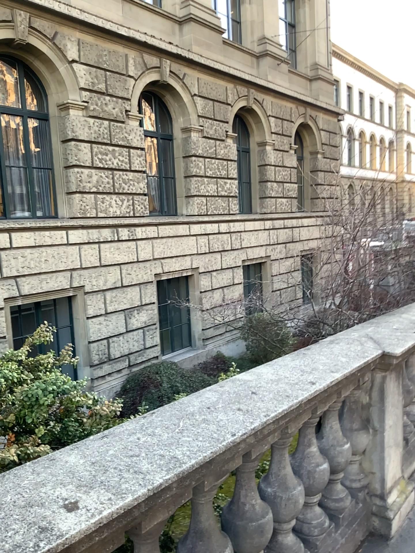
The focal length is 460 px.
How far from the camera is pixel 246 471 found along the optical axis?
5.52 ft

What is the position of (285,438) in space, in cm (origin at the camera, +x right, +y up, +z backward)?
(32, -69, -188)

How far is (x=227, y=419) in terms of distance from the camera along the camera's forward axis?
4.67ft

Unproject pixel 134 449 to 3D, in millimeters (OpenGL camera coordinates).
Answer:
(-192, -473, -1208)

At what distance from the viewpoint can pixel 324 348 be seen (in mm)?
2338

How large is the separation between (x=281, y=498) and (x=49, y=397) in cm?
105

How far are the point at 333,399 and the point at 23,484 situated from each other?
61.2 inches

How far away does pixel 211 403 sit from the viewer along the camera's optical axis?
1.54m

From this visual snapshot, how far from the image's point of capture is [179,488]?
1314 millimetres

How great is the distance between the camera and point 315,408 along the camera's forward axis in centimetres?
209

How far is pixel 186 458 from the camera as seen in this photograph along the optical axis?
119 centimetres

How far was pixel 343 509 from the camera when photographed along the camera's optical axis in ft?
7.58

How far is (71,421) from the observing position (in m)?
2.05

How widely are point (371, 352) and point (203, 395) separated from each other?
904mm

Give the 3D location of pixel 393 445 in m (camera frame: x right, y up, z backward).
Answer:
(1.04, -0.97, -2.54)
